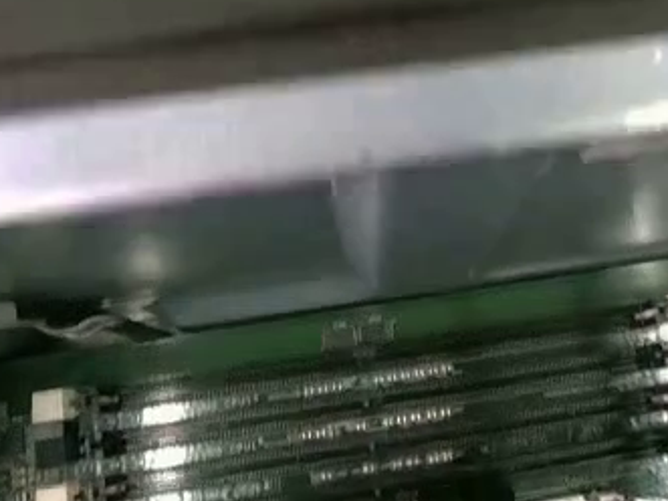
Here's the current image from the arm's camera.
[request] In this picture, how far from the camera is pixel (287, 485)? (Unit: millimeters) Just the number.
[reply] 197
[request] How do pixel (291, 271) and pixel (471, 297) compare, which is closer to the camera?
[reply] pixel (291, 271)
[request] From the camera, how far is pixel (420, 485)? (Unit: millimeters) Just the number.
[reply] 195
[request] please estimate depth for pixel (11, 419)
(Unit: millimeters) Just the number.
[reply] 205
